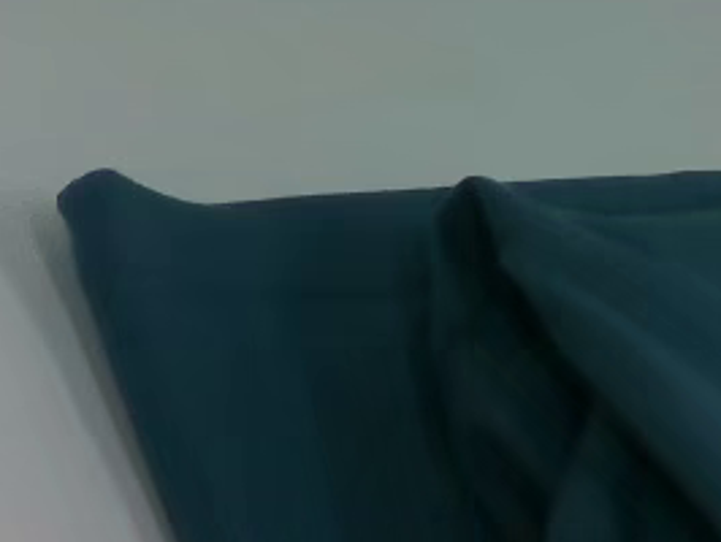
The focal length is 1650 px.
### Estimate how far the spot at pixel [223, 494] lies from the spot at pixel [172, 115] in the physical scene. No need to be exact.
10 centimetres

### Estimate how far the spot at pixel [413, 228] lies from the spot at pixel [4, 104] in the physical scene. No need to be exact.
9 centimetres

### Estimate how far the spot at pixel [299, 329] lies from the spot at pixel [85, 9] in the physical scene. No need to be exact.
10 centimetres

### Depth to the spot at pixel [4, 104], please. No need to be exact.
32 centimetres

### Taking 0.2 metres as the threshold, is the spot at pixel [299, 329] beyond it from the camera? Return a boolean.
true

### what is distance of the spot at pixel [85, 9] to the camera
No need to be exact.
35 centimetres

